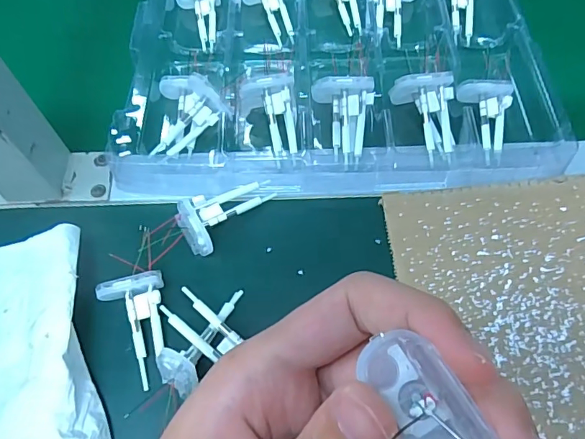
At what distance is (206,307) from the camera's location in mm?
269

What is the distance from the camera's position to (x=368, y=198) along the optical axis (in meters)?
0.315

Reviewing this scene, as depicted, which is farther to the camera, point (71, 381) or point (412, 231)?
point (412, 231)

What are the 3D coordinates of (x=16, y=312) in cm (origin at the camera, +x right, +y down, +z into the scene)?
(-16.2, 5.5, 27.6)

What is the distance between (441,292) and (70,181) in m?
0.257

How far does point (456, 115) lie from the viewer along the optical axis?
0.341 metres

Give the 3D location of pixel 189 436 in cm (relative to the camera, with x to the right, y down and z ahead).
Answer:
(-2.9, 6.2, 13.4)

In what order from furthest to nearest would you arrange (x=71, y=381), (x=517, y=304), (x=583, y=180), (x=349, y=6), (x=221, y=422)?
(x=349, y=6) > (x=583, y=180) > (x=517, y=304) > (x=71, y=381) > (x=221, y=422)

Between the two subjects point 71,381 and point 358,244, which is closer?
point 71,381

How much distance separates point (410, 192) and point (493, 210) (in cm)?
5.4

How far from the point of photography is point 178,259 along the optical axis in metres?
0.302

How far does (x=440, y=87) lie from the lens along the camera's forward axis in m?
0.325

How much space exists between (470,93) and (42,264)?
310 mm

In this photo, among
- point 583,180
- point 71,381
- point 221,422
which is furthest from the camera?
point 583,180

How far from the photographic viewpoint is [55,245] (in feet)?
0.930

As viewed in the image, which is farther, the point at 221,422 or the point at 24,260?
the point at 24,260

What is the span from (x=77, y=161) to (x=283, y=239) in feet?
0.525

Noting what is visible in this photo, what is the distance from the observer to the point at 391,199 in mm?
311

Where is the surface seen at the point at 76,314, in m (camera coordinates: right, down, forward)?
(-0.127, 0.056, 0.277)

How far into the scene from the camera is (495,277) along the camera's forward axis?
0.285m

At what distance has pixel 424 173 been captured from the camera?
0.323 m

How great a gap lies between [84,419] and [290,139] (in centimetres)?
21.2

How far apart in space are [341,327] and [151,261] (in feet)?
0.594
